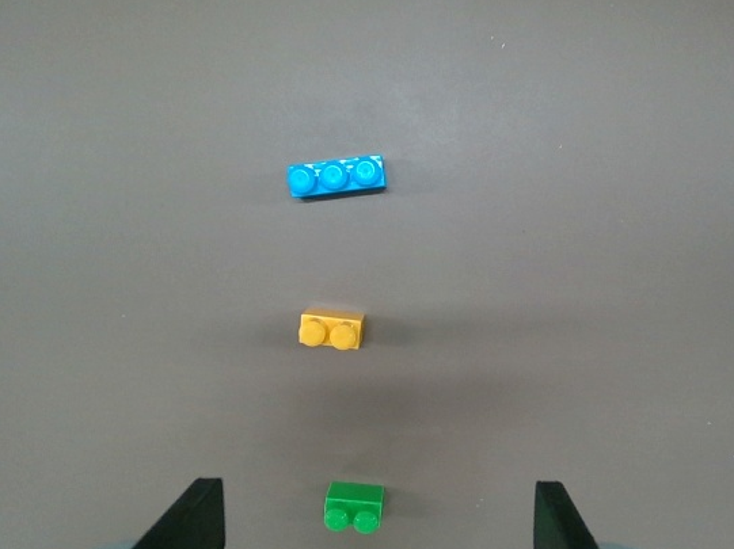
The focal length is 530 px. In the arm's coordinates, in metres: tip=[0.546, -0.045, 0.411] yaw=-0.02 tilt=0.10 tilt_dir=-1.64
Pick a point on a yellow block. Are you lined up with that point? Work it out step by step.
Yellow block: at (337, 328)
Spot straight below the gripper: (407, 279)
Error right in the picture ~ -0.071 m
Error up in the picture ~ -0.041 m
Picture right, in the arm's axes = (cos(yaw), sin(yaw)) = (cos(-0.02), sin(-0.02)) = (1.000, -0.020)
Picture up, in the arm's axes = (-sin(yaw), cos(yaw)) = (0.020, 1.000)
Move = error right * picture right + error up * picture up = -0.071 * (1.000, -0.020) + (-0.041) * (0.020, 1.000) = (-0.072, -0.040) m
Target = tip + move = (0.546, -0.045) + (-0.072, -0.040) = (0.474, -0.085) m
Distance to move = sqrt((-0.072)**2 + (-0.040)**2) = 0.082 m
Lined up (within 0.02 m)? 0.082 >= 0.02, so no
